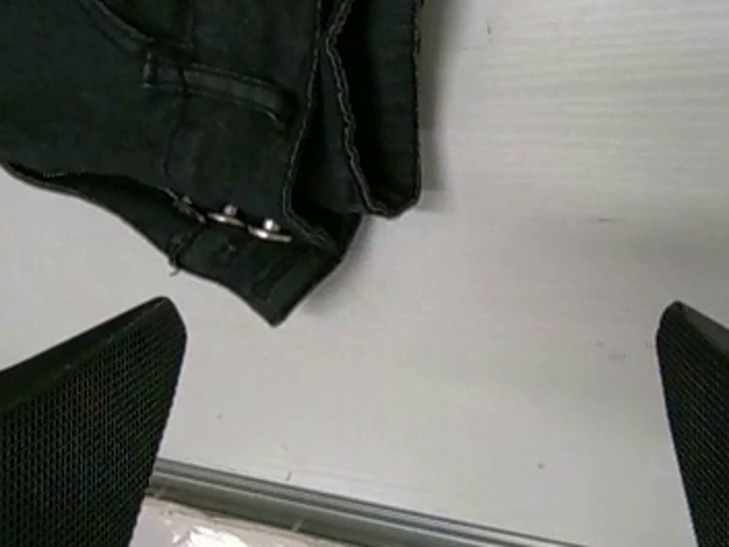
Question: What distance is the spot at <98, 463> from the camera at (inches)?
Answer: Approximately 4.8 inches

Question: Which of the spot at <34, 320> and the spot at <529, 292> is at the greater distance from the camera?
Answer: The spot at <34, 320>

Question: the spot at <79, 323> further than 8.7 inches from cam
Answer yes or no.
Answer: Yes

